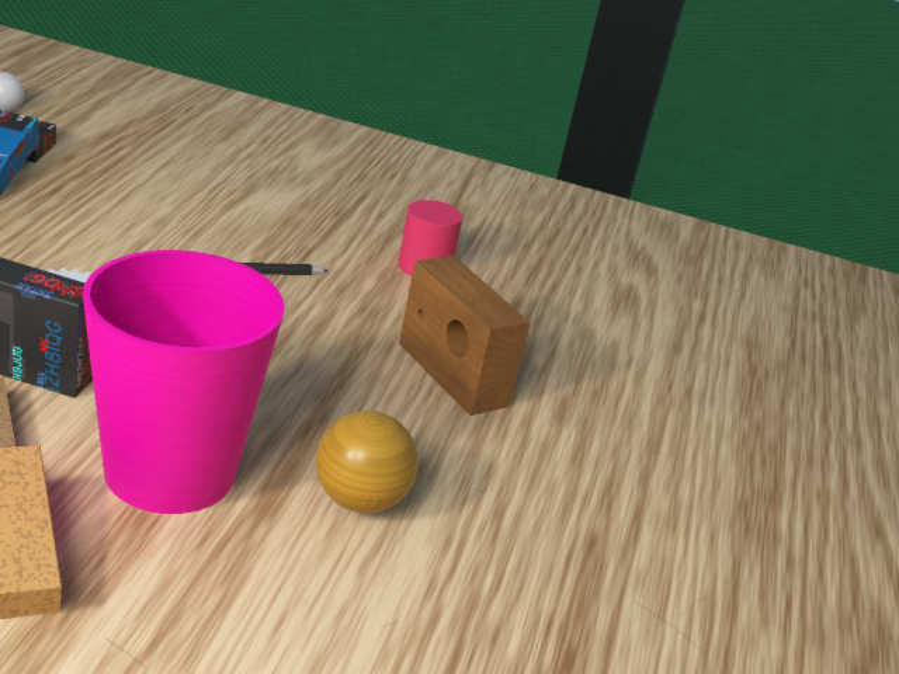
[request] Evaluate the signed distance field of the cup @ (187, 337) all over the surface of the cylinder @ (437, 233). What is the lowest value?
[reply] roughly 9.0 in
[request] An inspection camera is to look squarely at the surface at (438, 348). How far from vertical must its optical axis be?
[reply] roughly 90 deg
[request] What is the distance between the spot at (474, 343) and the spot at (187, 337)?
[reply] roughly 6.3 in
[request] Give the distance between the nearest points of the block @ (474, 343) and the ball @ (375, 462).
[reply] roughly 3.3 in
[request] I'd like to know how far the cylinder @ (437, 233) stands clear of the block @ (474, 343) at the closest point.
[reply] roughly 2.8 in
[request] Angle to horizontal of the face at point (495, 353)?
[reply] roughly 90 deg
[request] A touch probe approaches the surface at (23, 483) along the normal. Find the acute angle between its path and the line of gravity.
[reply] roughly 11 deg
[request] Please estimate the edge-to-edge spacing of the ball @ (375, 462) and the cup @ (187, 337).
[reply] roughly 1.3 in
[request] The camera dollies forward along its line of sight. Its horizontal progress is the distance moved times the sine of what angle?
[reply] roughly 60 deg
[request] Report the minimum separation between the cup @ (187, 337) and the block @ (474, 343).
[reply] roughly 5.3 in
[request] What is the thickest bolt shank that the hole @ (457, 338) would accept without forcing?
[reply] roughly 0.9 in
